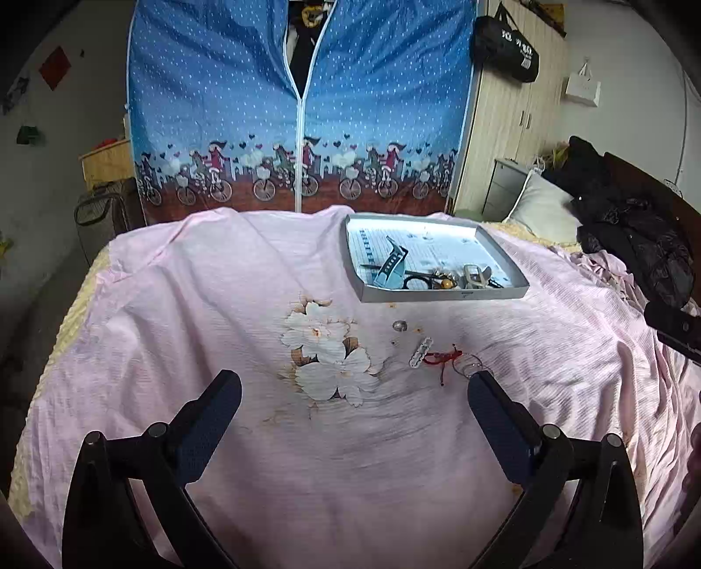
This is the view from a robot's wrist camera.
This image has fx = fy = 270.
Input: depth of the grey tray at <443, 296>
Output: 43.9 cm.
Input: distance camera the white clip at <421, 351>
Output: 35.8 cm.
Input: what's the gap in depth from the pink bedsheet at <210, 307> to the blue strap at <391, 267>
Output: 9.5 cm.
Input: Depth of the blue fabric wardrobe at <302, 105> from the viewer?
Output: 85.1 cm.
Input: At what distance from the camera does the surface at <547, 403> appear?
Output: 27.7 cm.
